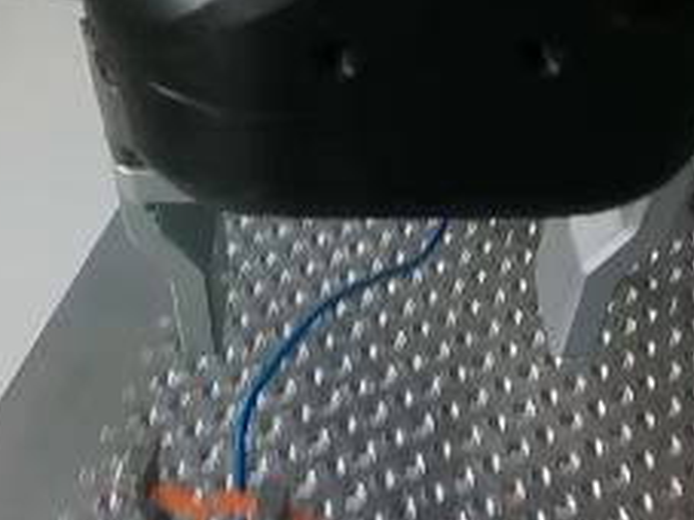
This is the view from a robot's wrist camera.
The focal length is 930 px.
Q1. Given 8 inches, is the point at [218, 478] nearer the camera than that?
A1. Nope.

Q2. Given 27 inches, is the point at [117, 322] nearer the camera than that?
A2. Yep.

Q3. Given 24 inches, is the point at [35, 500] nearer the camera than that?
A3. Yep.

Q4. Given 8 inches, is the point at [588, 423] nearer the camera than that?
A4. Nope.

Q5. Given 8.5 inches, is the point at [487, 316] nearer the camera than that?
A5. Nope.

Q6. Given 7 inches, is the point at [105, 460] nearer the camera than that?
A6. Nope.

